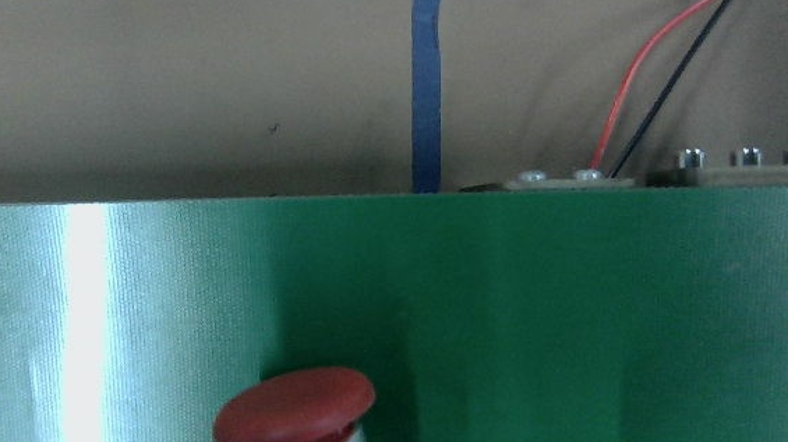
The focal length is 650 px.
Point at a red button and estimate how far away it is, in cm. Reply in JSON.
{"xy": [300, 414], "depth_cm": 15.0}
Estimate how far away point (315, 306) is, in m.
0.172
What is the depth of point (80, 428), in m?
0.179
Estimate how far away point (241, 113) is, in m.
0.237
